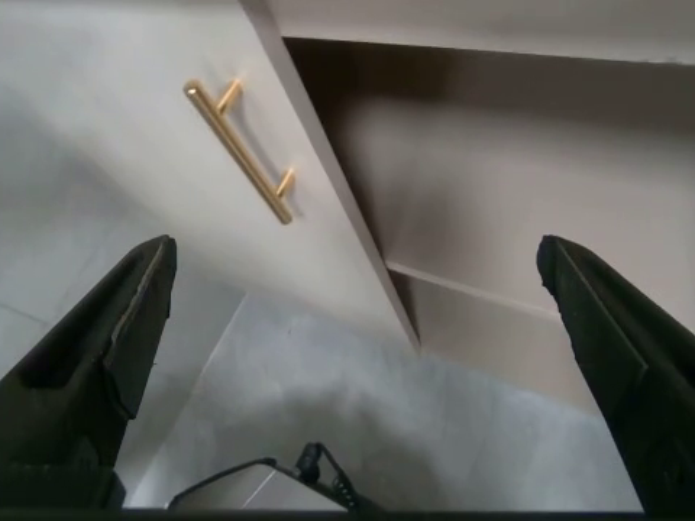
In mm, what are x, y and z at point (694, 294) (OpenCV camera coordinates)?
(297, 29, 422)

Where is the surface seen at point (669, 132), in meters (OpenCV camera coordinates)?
(0.325, -0.130, 0.496)

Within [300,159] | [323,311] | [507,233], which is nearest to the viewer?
[300,159]

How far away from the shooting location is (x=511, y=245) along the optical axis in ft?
1.606

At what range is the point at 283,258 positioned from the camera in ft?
1.891

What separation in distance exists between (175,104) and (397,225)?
0.895 feet

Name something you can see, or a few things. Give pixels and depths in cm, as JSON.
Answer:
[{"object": "vertical brass handle", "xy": [243, 152], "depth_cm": 31.8}]

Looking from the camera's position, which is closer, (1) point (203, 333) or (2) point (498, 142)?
(2) point (498, 142)

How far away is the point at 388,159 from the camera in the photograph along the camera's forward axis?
574mm

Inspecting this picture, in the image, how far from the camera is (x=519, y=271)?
47.7 centimetres

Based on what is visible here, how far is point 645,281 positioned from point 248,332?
74.1 centimetres

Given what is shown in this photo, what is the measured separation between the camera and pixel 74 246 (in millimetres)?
646

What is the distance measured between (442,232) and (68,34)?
37.7 cm

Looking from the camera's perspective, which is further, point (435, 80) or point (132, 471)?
point (132, 471)

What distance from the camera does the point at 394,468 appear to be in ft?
2.636

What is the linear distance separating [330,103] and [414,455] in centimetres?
57.7

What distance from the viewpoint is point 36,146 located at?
56.0 cm

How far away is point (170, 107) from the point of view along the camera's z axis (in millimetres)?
359
